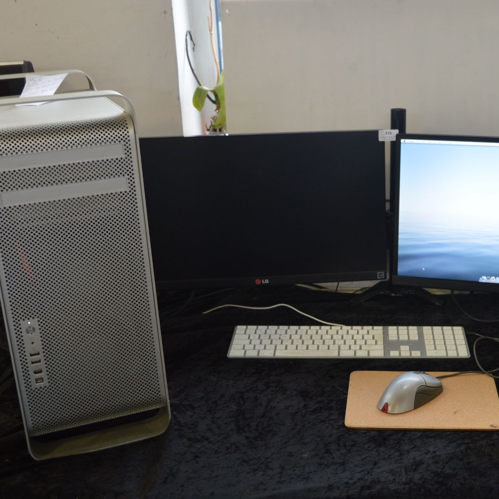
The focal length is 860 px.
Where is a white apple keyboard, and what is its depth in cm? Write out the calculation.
Location: (347, 343)
Endpoints: (230, 343), (465, 343)
Size in pixels = 465 - 230 = 235 px
Real size ≈ 42.9 cm
Distance from the camera = focal length · real size / size in pixels = 860 · 42.9 / 235 = 157.0 cm
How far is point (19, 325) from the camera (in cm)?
120.7
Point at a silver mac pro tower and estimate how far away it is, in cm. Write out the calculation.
Location: (74, 268)
Endpoints: (48, 73), (100, 447)
Size in pixels = √((100 - 48)² + (447 - 73)²) = 378 px
Real size ≈ 53.3 cm
Distance from the camera = focal length · real size / size in pixels = 860 · 53.3 / 378 = 121.3 cm
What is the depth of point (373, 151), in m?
1.62
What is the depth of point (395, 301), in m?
1.76
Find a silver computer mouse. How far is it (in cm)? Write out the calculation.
Location: (409, 392)
Endpoints: (378, 405), (438, 380)
Size in pixels = √((438 - 378)² + (405 - 380)²) = 65 px
Real size ≈ 10.6 cm
Distance from the camera = focal length · real size / size in pixels = 860 · 10.6 / 65 = 140.2 cm
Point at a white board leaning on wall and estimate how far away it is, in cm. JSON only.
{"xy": [410, 64], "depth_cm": 173.8}
